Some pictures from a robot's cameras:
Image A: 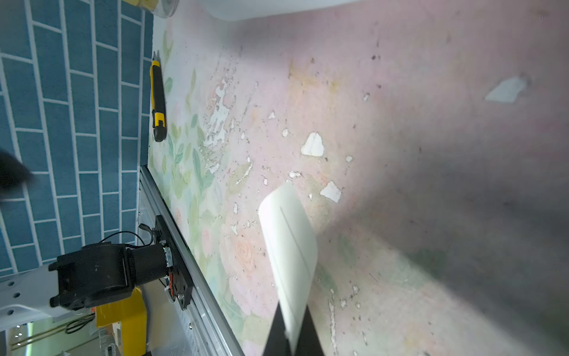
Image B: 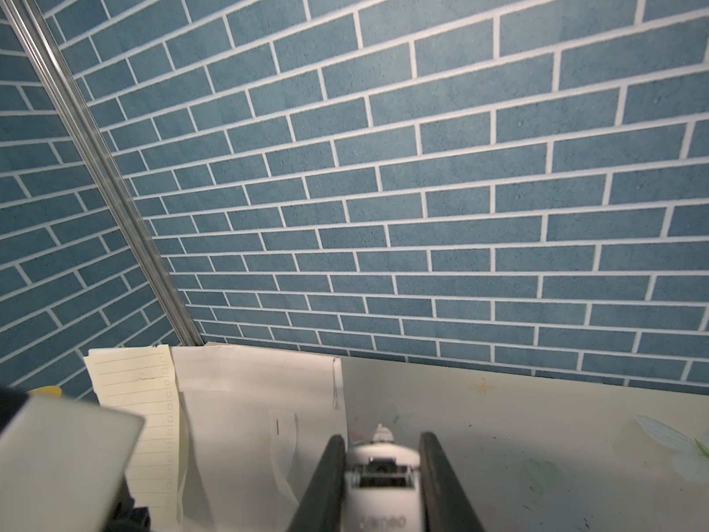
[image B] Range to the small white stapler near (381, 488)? Approximately 74 millimeters
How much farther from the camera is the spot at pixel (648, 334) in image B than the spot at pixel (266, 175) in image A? 192 millimeters
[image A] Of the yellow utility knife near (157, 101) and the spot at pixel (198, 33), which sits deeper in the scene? The yellow utility knife near (157, 101)
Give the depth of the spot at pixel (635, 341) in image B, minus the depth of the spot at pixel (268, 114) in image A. 209 millimeters
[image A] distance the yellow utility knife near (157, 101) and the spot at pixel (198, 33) Approximately 170 millimeters
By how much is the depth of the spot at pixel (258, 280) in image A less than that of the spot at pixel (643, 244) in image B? 137 millimeters
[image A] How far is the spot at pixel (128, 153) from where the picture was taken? Approximately 539 millimeters
